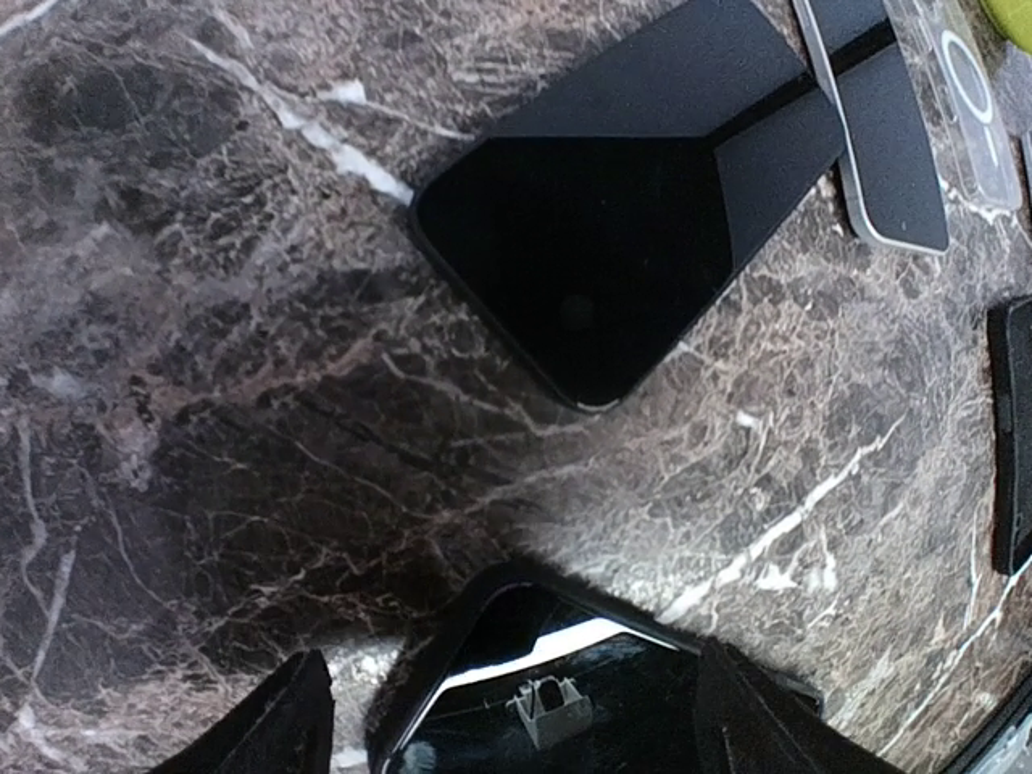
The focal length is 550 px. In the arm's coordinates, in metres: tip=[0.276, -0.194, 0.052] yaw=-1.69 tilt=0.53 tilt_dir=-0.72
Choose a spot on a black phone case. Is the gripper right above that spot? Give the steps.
Black phone case: pixel (428, 668)
Going straight down, the gripper lands at: (477, 627)
Error right in the image ≈ -0.010 m
Error up in the image ≈ -0.014 m
Image right, in the arm's axes = (cos(yaw), sin(yaw)) = (cos(-1.69), sin(-1.69)) = (-0.119, -0.993)
Image up, in the arm's axes = (-sin(yaw), cos(yaw)) = (0.993, -0.119)
Move = error right · image right + error up · image up = -0.010 · (-0.119, -0.993) + (-0.014) · (0.993, -0.119) = (-0.013, 0.012) m
New position = tip + move = (0.276, -0.194) + (-0.013, 0.012) = (0.263, -0.182) m
Length of the move = √((-0.013)² + 0.012²) = 0.018 m
Lined up (within 0.02 m)? 0.018 < 0.02, so yes
